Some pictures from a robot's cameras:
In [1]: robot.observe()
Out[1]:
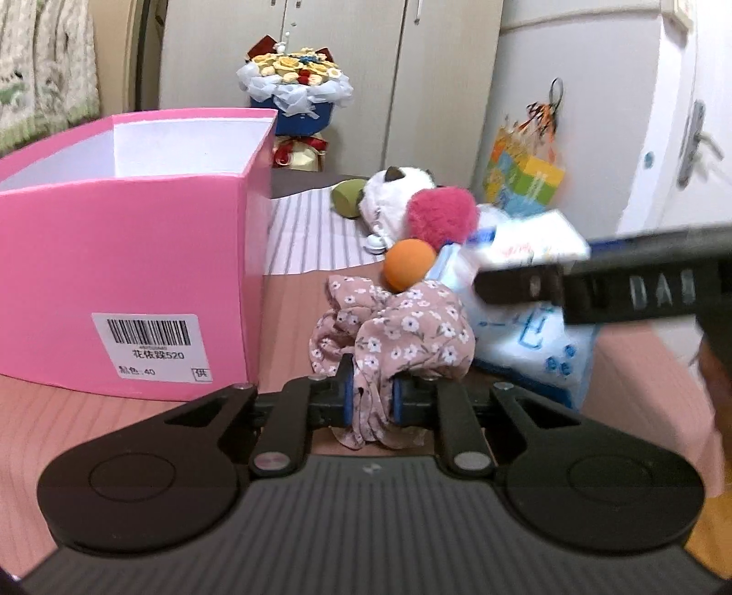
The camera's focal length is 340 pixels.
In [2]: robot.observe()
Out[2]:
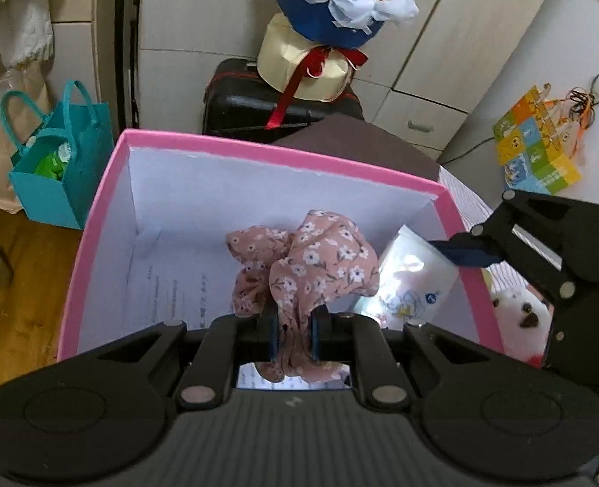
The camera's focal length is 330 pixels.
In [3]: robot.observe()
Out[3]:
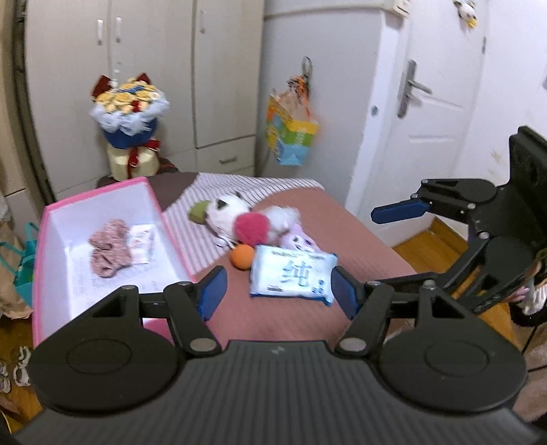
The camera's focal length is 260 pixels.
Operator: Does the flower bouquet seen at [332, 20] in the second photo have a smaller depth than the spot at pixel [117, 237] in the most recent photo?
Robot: No.
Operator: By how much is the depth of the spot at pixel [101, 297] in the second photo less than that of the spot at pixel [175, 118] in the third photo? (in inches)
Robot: 34.0 inches.
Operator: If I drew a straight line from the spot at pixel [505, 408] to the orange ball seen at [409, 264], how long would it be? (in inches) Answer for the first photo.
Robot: 6.5 inches.
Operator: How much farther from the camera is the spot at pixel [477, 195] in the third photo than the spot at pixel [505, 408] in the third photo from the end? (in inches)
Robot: 3.7 inches.
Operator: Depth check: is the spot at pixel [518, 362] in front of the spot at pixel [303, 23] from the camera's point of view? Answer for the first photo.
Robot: Yes.
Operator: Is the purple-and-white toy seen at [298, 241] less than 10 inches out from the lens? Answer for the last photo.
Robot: No.
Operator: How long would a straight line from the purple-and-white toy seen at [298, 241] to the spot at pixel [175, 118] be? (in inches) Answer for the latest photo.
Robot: 34.2 inches.
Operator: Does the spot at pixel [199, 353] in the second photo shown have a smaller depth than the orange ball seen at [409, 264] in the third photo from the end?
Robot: Yes.
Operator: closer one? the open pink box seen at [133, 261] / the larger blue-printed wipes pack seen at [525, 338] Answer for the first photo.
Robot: The open pink box.
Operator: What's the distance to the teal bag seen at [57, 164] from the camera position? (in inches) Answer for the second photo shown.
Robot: 24.2 inches.
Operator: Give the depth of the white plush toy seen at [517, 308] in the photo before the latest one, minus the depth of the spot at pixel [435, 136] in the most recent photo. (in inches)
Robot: -30.4 inches.
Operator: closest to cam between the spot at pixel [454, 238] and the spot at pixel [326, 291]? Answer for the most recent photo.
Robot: The spot at pixel [326, 291].
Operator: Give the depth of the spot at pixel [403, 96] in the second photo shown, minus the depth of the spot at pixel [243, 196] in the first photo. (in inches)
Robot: 30.6 inches.
